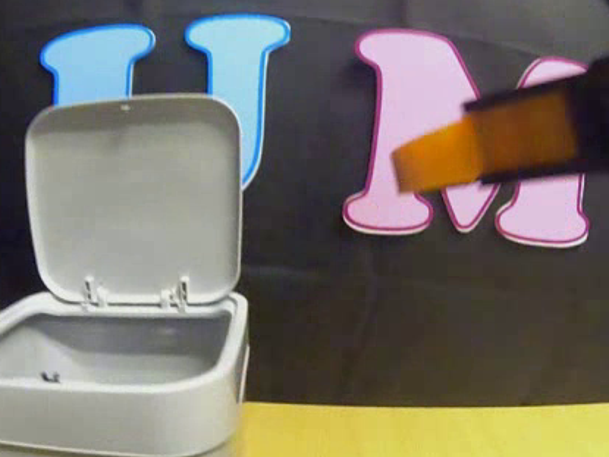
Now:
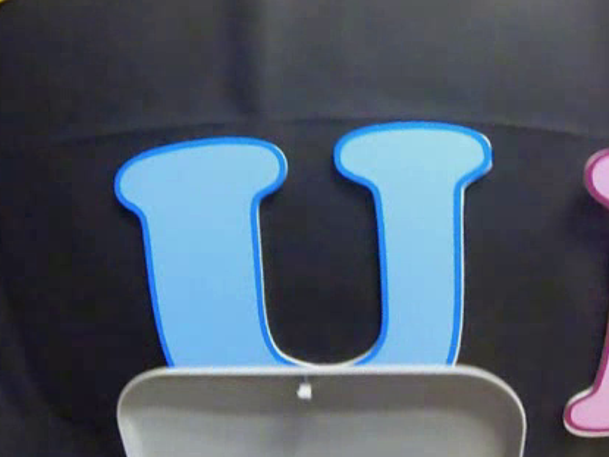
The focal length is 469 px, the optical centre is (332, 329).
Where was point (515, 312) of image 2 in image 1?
[308, 141]
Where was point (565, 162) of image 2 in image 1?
[345, 40]
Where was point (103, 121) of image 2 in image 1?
[38, 17]
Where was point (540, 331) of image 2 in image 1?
[326, 156]
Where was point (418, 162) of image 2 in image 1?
[240, 37]
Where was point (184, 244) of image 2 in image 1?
[80, 90]
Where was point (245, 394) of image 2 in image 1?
[91, 114]
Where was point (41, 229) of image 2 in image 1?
out of view
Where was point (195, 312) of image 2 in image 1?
hidden
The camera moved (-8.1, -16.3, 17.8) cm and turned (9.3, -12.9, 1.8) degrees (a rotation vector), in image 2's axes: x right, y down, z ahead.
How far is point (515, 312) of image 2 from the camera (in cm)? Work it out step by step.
In image 1: (308, 141)
Lens distortion: too large to triangulate
Estimated depth ~ 39.3 cm
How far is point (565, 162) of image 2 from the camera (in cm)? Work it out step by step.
In image 1: (345, 40)
Lens distortion: too large to triangulate
Estimated depth ~ 34.4 cm
